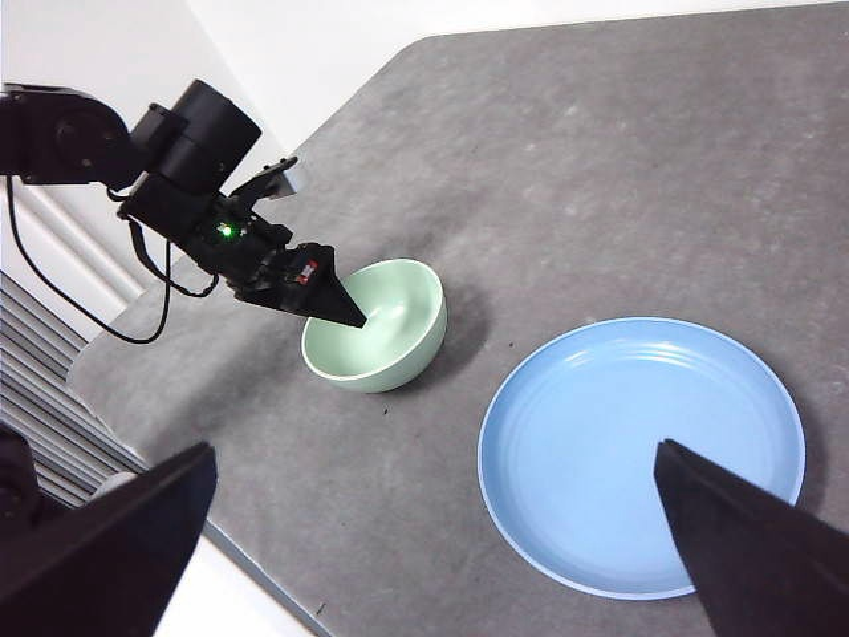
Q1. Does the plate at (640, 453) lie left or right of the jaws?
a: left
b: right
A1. b

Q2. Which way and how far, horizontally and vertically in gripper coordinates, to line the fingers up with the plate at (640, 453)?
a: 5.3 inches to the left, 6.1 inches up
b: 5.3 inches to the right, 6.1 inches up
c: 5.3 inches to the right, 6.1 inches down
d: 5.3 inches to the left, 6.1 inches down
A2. c

